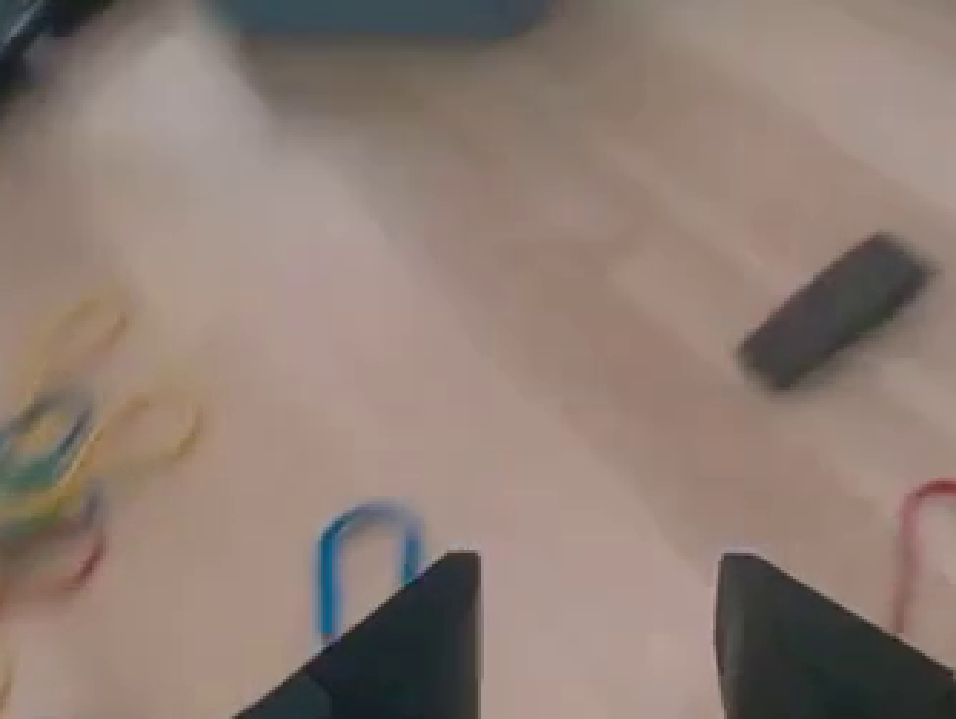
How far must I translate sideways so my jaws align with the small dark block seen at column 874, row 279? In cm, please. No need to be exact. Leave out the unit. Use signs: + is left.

-10

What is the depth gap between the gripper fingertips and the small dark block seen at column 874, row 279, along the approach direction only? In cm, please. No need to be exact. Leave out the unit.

19

